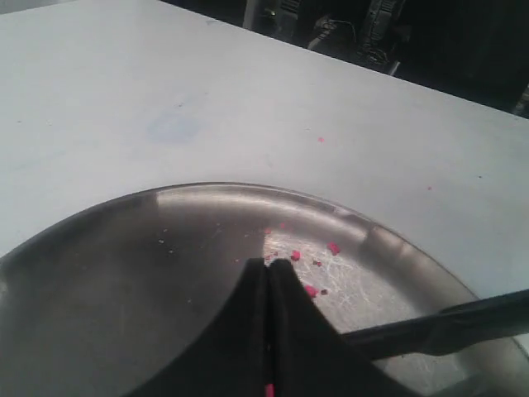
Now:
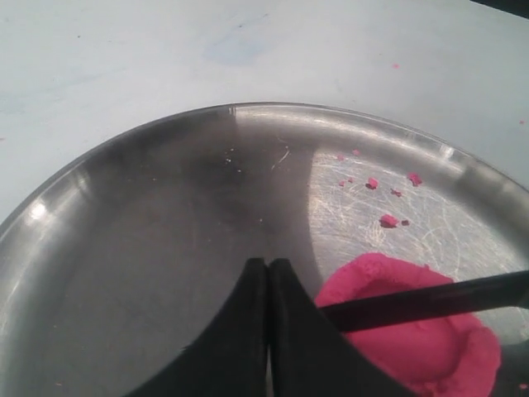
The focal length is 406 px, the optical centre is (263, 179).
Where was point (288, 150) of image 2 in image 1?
[218, 227]
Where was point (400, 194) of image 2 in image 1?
[320, 264]
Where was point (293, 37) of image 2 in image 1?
[225, 115]
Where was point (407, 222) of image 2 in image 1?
[325, 292]
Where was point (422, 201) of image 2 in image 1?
[339, 269]
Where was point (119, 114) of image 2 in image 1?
[53, 201]
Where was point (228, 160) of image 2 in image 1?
[161, 242]
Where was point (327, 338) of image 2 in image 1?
on the gripper
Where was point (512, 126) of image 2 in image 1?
[416, 191]
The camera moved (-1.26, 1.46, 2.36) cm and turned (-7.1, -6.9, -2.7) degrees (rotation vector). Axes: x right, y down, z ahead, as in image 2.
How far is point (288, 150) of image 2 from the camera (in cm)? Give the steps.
In image 1: (218, 227)
Lens distortion: small
Corrected for the turn = (218, 227) rotated by (7.1, 6.9, 2.7) degrees = (266, 175)
Parallax in y = 175 - 150 = 25 px
Pixels from centre = 175 - 179 = -4 px
Depth = (focal length · move down - pixels from centre · move ahead) / parallax = (406 · 1.46 - (-4) · 2.36) / 25 = (592.76 - (-9.44)) / 25 = 602.2 / 25 = 24.1 cm
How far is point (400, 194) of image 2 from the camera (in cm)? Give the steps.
In image 1: (320, 264)
Lens distortion: small
Corrected for the turn = (320, 264) rotated by (7.1, 6.9, 2.7) degrees = (366, 218)
Parallax in x = 366 - 400 = -34 px
Pixels from centre = 366 - 263 = 103 px
Depth = (focal length · move right - pixels from centre · move ahead) / parallax = (406 · (-1.26) - 103 · 2.36) / (-34) = (-511.56 - 243.08) / (-34) = -754.64 / (-34) = 22.2 cm
